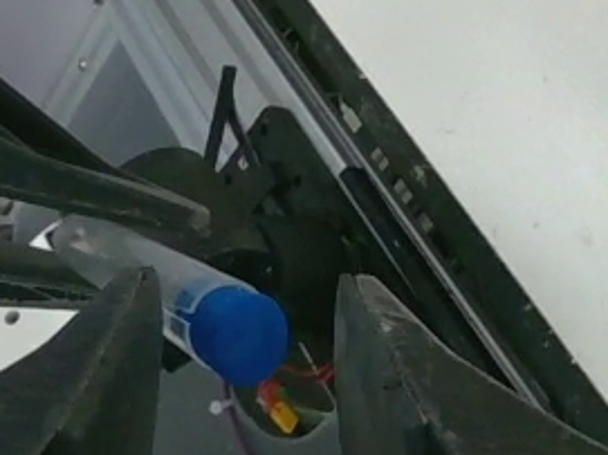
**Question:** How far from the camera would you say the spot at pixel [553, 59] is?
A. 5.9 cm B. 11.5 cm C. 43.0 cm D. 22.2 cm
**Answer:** C. 43.0 cm

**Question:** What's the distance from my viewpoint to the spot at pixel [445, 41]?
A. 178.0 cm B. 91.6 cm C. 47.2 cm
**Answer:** C. 47.2 cm

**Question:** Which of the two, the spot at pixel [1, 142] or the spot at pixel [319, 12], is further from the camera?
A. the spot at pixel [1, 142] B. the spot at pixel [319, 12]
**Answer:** B. the spot at pixel [319, 12]

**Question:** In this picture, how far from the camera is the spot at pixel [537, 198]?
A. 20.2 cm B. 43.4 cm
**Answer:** B. 43.4 cm

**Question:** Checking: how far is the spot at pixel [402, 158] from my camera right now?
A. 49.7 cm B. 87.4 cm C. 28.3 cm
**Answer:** A. 49.7 cm

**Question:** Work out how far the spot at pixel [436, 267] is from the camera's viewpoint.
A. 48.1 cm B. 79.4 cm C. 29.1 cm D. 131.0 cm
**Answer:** A. 48.1 cm

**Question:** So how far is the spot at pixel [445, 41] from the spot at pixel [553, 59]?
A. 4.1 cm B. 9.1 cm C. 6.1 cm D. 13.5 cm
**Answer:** C. 6.1 cm

